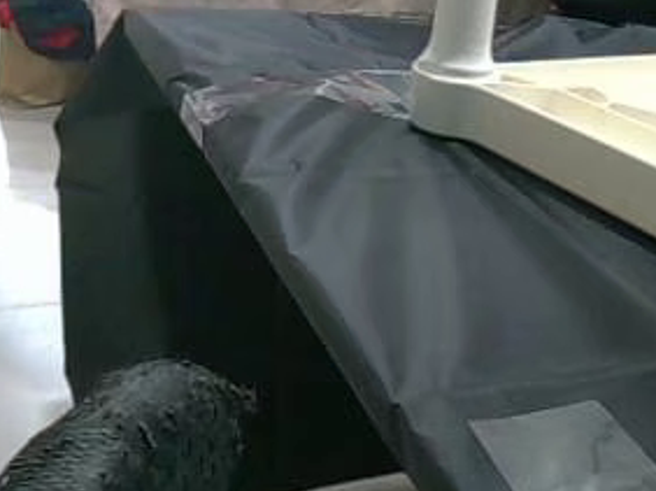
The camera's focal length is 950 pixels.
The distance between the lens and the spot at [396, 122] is 62.2 cm.
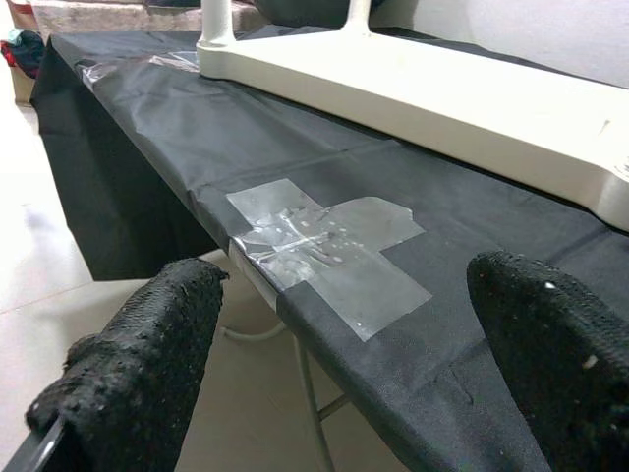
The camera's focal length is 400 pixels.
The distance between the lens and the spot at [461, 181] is 35.0 cm.
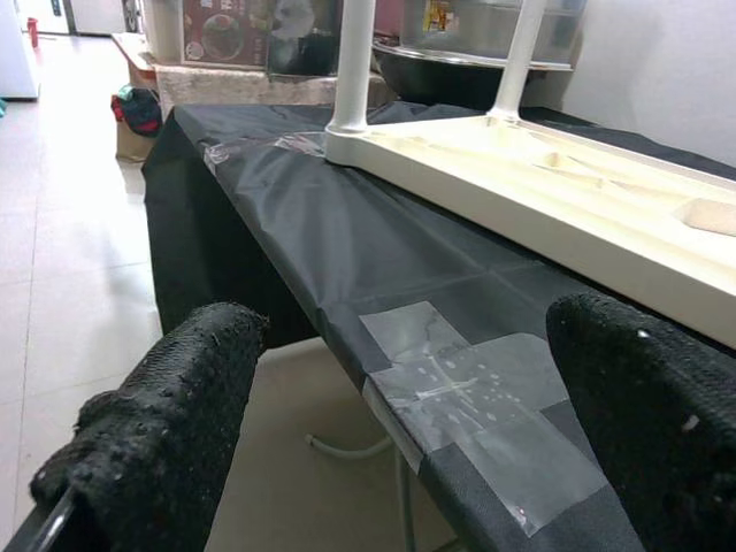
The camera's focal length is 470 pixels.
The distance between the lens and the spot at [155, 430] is 6.0 cm.
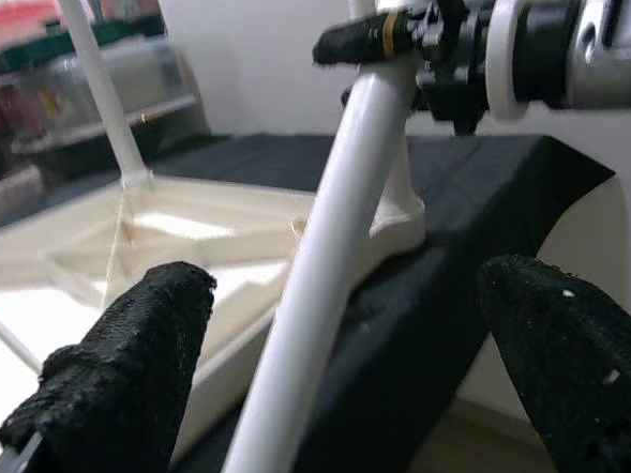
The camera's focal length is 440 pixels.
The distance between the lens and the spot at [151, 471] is 6.6 cm.
